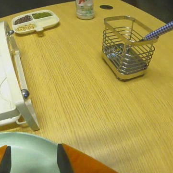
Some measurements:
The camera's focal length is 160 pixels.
Q1. Estimate the true distance between the small divided tray @ 34,22 and the spoon @ 162,29.
a) 19.6 centimetres
b) 79.6 centimetres
c) 39.5 centimetres
d) 160.1 centimetres
A1. c

Q2. From where this photo was taken, how far away is the small divided tray @ 34,22?
a) 178.0 centimetres
b) 44.9 centimetres
c) 89.4 centimetres
A2. b

Q3. From this vantage point, how far off is the spoon @ 162,29?
a) 14.6 centimetres
b) 29.9 centimetres
c) 42.8 centimetres
d) 20.9 centimetres
A3. d

Q4. How much depth separates point 157,144 from the wooden table @ 107,108?
a) 7.8 centimetres
b) 4.6 centimetres
A4. b

Q5. Is point 76,86 or is point 16,77 the farther one from the camera?
a) point 76,86
b) point 16,77
A5. a

Q6. Under 30 centimetres from the camera, point 6,8?
a) No
b) Yes
A6. a

Q7. Find the distance between point 16,77 and the wooden table @ 107,108.
a) 62.4 centimetres
b) 24.4 centimetres
c) 15.3 centimetres
d) 39.0 centimetres
A7. c

Q8. Given point 85,107 and point 56,24, return the one closer to the camera.
a) point 85,107
b) point 56,24
A8. a

